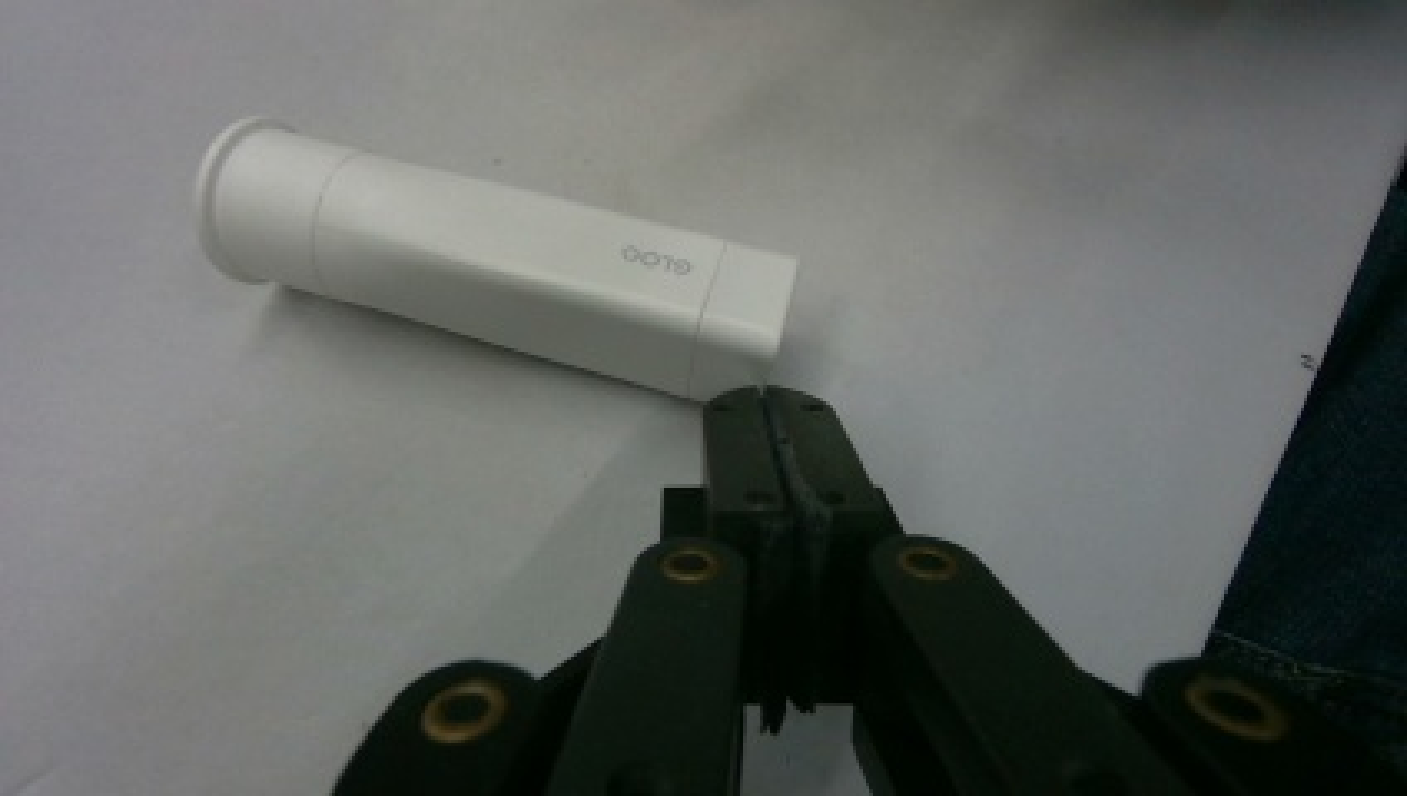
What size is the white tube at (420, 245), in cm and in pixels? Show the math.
Physical size ~ 8.7 cm
Opposite edges: (198, 188), (780, 339)
Size in pixels = sqrt((780 - 198)**2 + (339 - 188)**2) = 601 px
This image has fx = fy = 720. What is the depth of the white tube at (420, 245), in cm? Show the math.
Distance from the camera = focal length * physical size / size in pixels = 720 * 8.7 / 601 = 10.4 cm
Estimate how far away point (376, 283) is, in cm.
10.8
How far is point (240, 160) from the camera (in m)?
0.105
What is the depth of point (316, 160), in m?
0.107
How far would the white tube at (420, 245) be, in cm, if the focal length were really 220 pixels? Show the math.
Distance from the camera = focal length * physical size / size in pixels = 220 * 8.7 / 601 = 3.2 cm
